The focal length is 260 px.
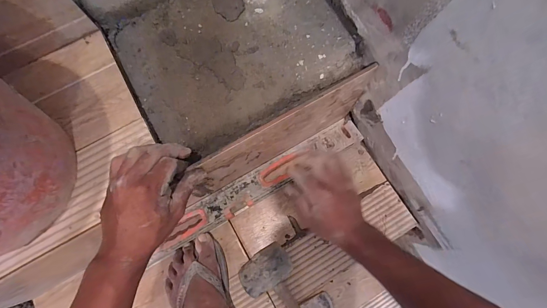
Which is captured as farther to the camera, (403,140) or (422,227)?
(422,227)

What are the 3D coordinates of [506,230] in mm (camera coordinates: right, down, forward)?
(282, 92, 319)

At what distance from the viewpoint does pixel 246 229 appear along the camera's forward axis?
533 mm

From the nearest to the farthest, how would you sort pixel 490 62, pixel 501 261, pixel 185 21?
pixel 490 62 < pixel 501 261 < pixel 185 21

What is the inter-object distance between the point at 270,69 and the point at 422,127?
0.759 ft

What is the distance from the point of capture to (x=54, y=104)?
363mm

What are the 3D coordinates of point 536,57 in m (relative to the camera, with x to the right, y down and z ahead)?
(0.198, -0.072, 0.198)

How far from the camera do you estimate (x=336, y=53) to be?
0.40m

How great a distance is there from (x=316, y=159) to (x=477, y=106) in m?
0.20

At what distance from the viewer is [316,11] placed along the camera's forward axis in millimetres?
418

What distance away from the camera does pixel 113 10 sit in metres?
0.40

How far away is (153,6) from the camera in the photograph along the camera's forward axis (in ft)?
1.39

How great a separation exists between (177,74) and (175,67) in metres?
0.01

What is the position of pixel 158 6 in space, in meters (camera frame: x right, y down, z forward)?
(-0.185, -0.238, 0.426)

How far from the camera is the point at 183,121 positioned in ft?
1.27

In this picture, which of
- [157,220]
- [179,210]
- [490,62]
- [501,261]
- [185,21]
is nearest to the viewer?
[490,62]

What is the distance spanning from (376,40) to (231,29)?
220mm

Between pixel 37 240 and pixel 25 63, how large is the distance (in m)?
0.24

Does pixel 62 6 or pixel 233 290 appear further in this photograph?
pixel 233 290

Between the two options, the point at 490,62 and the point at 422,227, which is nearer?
the point at 490,62

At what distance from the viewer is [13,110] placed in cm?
25.0

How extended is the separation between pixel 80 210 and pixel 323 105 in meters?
0.36

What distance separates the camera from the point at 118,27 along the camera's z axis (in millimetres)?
422
